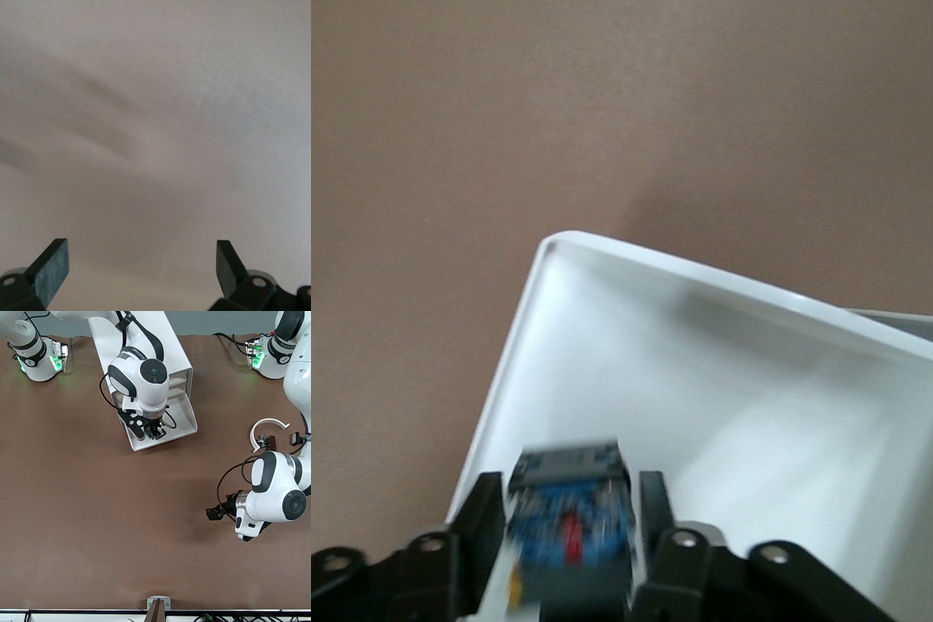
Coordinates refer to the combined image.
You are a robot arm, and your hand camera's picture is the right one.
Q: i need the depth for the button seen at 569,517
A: The picture puts the button seen at 569,517 at a depth of 0.136m.
